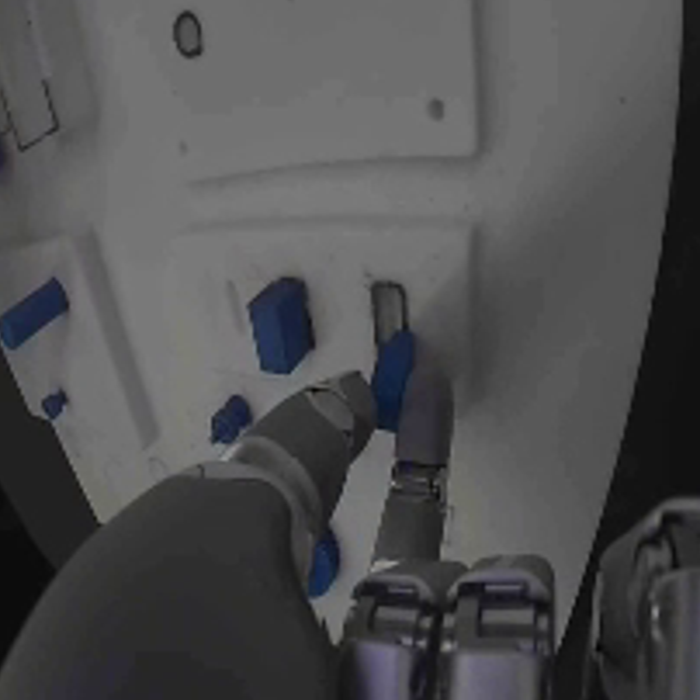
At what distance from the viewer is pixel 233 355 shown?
0.629 ft

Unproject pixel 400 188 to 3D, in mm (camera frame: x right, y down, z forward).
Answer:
(15, -39, 142)

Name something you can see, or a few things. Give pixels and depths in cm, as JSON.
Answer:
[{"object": "small blue peg", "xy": [396, 362], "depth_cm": 14.3}]

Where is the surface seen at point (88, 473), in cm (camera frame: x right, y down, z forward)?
(-21.2, 7.0, 33.9)

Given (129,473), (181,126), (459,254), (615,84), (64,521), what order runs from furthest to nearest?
(64,521) > (129,473) > (181,126) > (459,254) > (615,84)

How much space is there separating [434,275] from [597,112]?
58 millimetres

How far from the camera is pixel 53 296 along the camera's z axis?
216 mm

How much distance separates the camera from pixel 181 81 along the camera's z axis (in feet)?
0.49

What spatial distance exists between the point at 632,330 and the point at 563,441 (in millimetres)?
39

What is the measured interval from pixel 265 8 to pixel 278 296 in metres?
0.07

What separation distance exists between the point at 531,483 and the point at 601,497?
2.5cm

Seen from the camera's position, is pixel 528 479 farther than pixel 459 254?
Yes

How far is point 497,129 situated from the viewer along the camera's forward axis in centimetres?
12.3

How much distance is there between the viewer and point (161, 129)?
170 millimetres

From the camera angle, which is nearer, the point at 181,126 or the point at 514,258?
the point at 514,258

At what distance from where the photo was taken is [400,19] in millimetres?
115

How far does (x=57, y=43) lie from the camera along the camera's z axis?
6.29 inches

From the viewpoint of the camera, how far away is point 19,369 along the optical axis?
290 millimetres
